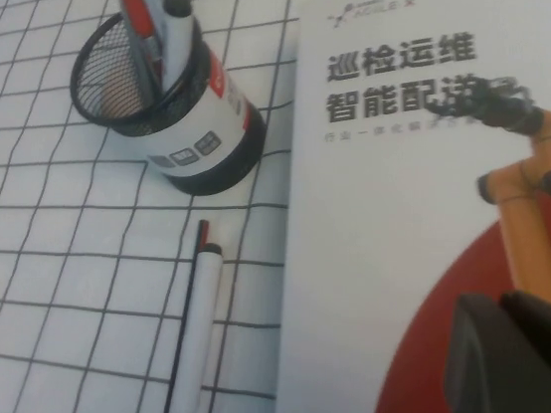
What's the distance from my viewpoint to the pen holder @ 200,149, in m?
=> roughly 0.379 m
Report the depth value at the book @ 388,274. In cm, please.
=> roughly 28.4 cm
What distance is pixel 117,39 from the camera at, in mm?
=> roughly 389 mm
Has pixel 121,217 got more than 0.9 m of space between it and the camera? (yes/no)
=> no
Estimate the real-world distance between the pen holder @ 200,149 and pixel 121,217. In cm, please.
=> roughly 11.0 cm
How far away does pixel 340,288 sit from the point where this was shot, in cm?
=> roughly 29.0 cm
